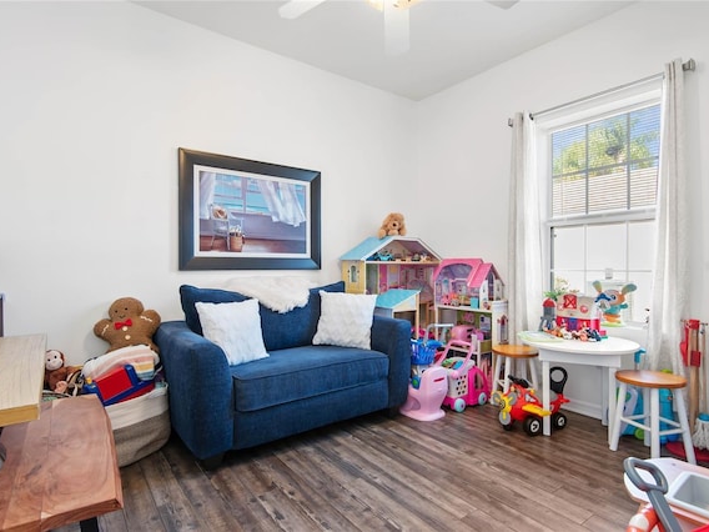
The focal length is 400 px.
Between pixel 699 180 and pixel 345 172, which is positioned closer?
pixel 699 180

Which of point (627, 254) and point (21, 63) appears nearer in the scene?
point (21, 63)

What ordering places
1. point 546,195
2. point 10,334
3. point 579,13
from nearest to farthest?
1. point 10,334
2. point 579,13
3. point 546,195

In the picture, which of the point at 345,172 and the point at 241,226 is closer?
the point at 241,226

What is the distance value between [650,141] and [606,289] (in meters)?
1.00

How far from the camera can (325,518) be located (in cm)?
167

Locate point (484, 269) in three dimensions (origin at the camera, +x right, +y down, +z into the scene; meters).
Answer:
(1.06, 0.03, 3.31)

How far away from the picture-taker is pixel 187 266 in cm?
279

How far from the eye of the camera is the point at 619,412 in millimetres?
2315

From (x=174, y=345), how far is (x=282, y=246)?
130 cm

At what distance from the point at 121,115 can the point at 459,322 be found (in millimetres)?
3015

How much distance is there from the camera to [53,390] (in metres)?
2.20

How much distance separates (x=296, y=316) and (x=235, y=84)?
1.79 metres

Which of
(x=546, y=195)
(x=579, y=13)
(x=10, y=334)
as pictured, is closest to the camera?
(x=10, y=334)

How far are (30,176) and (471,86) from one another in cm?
335

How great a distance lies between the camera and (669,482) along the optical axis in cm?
101

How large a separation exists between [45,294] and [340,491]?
6.49ft

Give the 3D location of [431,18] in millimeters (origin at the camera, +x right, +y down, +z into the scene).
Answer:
(519, -1676, 2744)

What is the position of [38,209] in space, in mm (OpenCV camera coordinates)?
(-1811, -325, 2299)

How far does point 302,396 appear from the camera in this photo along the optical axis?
91.3 inches

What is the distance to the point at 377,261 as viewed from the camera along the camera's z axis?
3.45m

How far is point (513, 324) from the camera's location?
10.2 feet

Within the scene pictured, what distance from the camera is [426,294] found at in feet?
12.8
